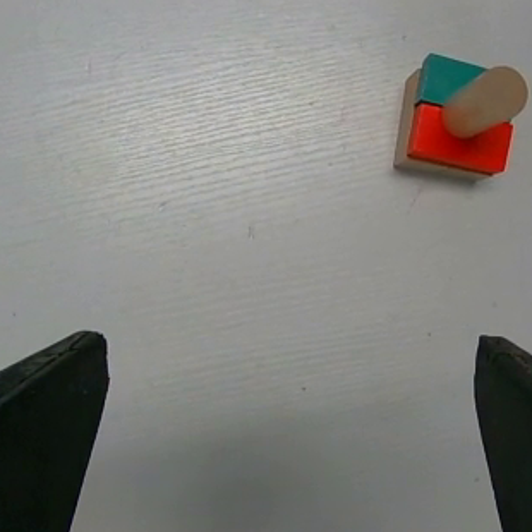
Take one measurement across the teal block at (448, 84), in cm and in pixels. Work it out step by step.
True size ≈ 2.3 cm
Edge pixels: (443, 103), (455, 60)
Size in pixels = √((455 − 443)² + (103 − 60)²) = 45 px
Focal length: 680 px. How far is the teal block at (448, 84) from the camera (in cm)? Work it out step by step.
Distance = focal length × true size ÷ size in pixels = 680 × 2.3 ÷ 45 = 34.8 cm
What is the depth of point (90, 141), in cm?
35.8
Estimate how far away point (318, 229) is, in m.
0.374
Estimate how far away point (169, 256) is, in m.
0.365
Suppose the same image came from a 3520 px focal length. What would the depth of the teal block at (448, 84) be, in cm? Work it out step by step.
Distance = focal length × true size ÷ size in pixels = 3520 × 2.3 ÷ 45 = 179.9 cm
